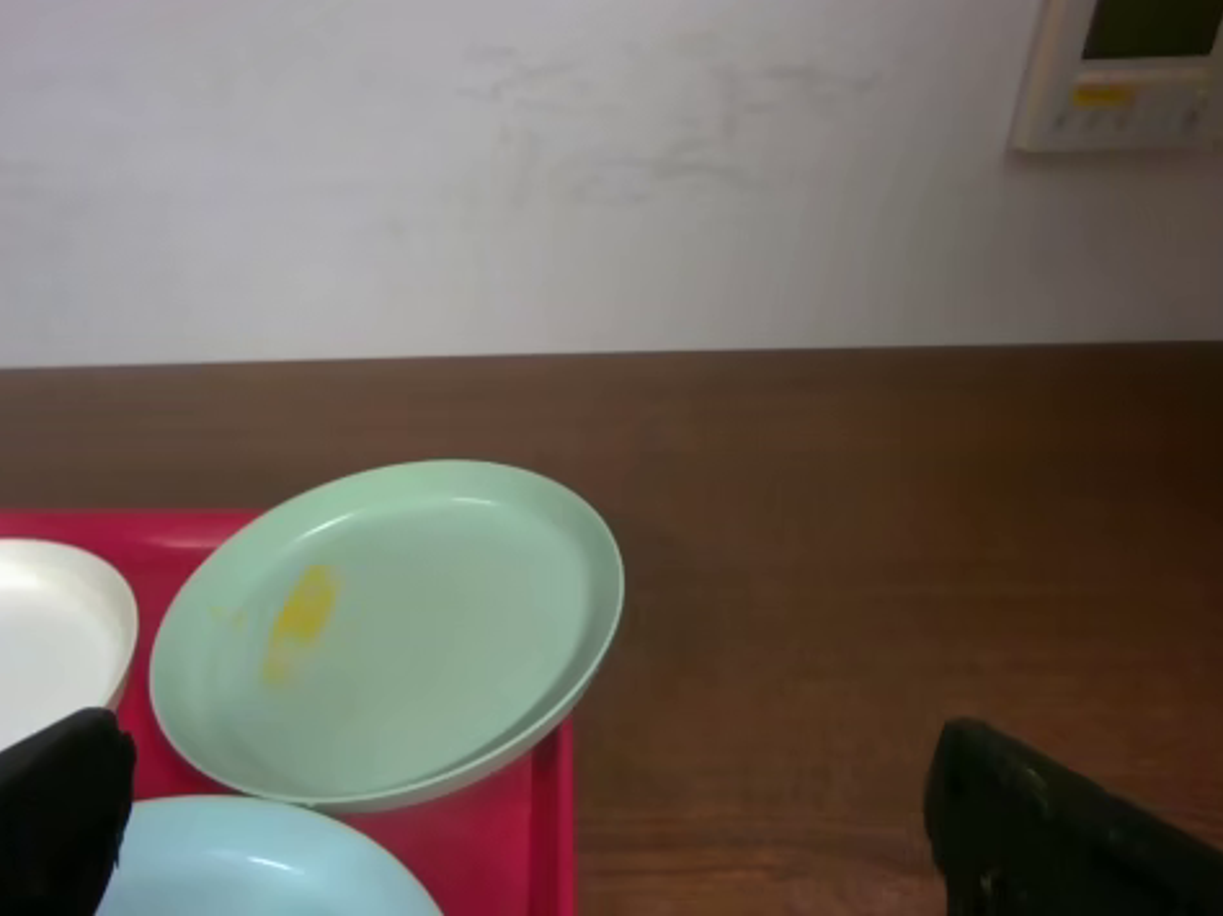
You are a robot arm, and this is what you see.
[request] Looking at the green plate at [385, 633], how wide is it? [mm] Reply in plain English.
[reply] 185 millimetres, roughly.
[request] What's the depth to the green plate at [385, 633]? [mm] Reply in plain English.
[reply] Approximately 348 millimetres.
